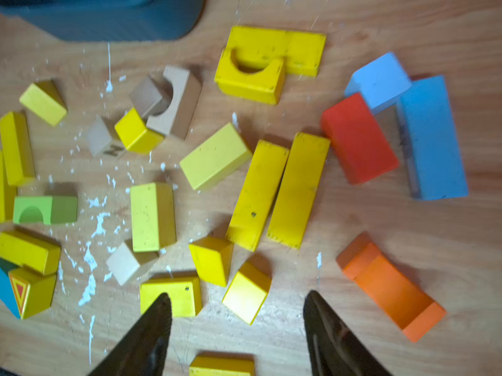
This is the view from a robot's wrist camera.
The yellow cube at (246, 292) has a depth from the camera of 17.2 centimeters.
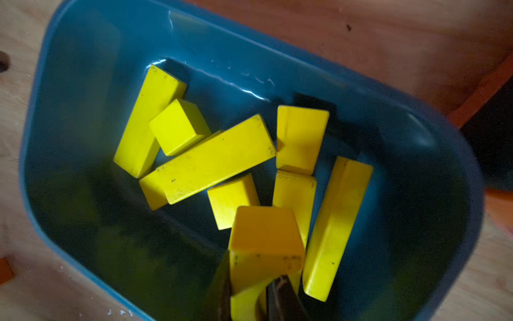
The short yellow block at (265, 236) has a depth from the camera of 7.4 centimeters.
